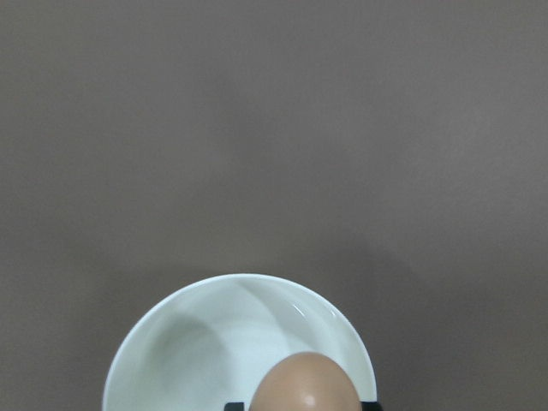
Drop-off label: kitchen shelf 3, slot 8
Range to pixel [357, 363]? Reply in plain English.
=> It's about 7.1 in away.
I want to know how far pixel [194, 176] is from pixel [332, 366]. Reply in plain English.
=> approx 4.2 in
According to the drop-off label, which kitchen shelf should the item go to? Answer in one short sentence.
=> It should go to kitchen shelf 3.
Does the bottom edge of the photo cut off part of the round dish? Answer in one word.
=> Yes
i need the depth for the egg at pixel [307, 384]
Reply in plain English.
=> 5.9 in from the camera.
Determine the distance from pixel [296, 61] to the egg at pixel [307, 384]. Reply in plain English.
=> Somewhere around 5.7 in.
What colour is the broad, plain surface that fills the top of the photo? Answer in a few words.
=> Dark brownish grey
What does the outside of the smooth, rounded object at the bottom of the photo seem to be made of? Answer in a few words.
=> Eggshell
